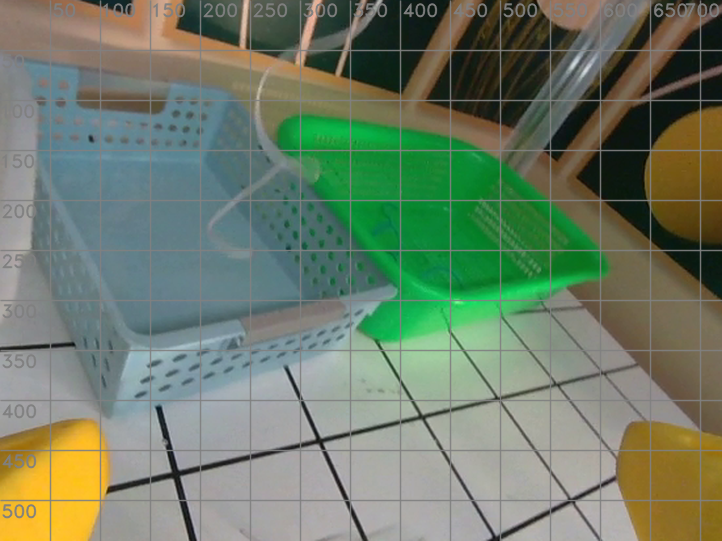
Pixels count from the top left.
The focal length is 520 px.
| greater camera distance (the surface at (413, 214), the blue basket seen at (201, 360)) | the surface at (413, 214) |
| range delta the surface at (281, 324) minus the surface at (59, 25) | -0.147 m |
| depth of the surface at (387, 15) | 0.601 m |
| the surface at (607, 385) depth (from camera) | 0.591 m |
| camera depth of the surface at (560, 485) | 0.437 m |
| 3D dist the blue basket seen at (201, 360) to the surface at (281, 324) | 0.052 m |
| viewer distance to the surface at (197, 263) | 0.429 m |
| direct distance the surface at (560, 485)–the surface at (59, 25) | 0.596 m |
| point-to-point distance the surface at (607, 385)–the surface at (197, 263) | 0.467 m |
